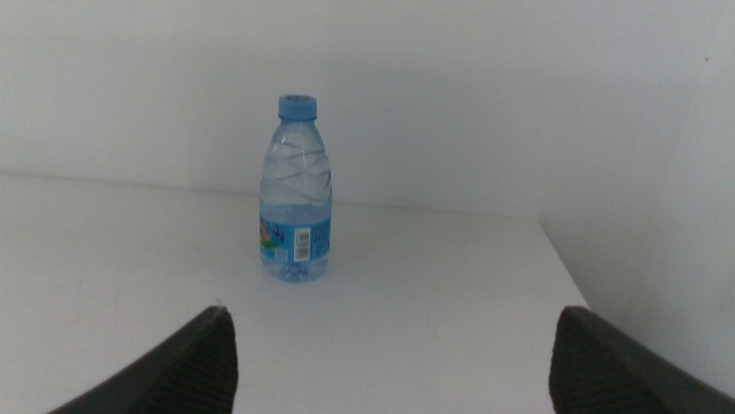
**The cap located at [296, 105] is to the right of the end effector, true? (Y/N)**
N

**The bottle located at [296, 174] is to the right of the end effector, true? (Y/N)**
N

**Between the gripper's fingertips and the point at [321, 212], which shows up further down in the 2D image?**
the gripper's fingertips

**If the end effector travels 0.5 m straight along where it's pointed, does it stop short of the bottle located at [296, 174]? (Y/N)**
N

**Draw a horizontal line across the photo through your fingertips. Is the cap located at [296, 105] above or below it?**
above

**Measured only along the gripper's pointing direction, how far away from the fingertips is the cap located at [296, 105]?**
~32.7 cm

